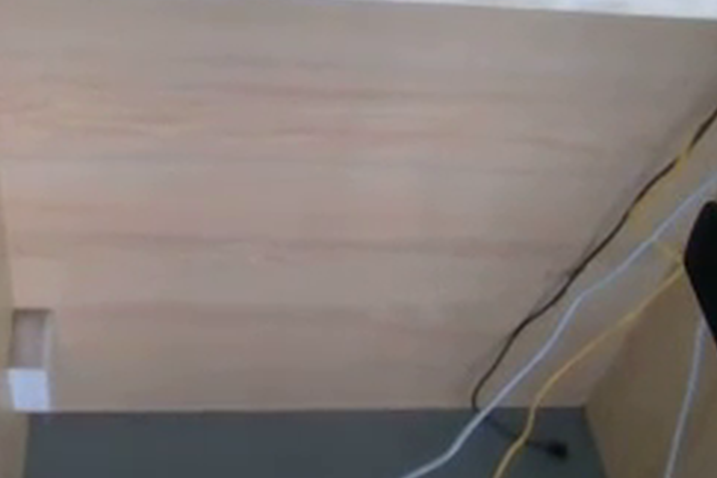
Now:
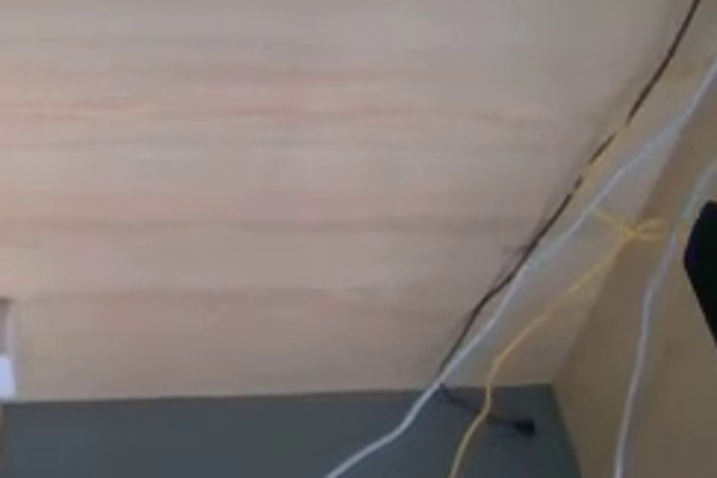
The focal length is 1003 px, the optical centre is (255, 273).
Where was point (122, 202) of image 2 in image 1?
[169, 218]
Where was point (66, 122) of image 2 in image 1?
[119, 137]
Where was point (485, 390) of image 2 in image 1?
[527, 413]
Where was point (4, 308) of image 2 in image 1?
[41, 319]
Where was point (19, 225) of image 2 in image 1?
[62, 239]
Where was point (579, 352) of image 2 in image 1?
[617, 377]
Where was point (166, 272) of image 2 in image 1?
[208, 289]
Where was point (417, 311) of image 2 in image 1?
[457, 332]
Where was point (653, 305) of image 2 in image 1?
[700, 334]
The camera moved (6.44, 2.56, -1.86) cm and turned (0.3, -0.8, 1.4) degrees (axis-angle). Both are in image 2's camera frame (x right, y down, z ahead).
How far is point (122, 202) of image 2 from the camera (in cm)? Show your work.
Match in image 1: (169, 218)
Lens distortion: small
Corrected for the turn = (169, 218) rotated by (-0.3, 0.8, -1.4) degrees = (182, 225)
Shift in x = 182 - 122 = 60 px
Pixels from centre = 182 - 255 = -73 px
Depth = (focal length * move right - pixels from centre * move ahead) / shift = (1003 * 6.44 - (-73) * (-1.86)) / 60 = (6459.32 - 135.78) / 60 = 6323.54 / 60 = 105.4 cm
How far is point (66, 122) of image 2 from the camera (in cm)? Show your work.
Match in image 1: (119, 137)
Lens distortion: small
Corrected for the turn = (119, 137) rotated by (-0.3, 0.8, -1.4) degrees = (130, 146)
Shift in x = 130 - 66 = 64 px
Pixels from centre = 130 - 255 = -125 px
Depth = (focal length * move right - pixels from centre * move ahead) / shift = (1003 * 6.44 - (-125) * (-1.86)) / 64 = (6459.32 - 232.5) / 64 = 6226.82 / 64 = 97.3 cm
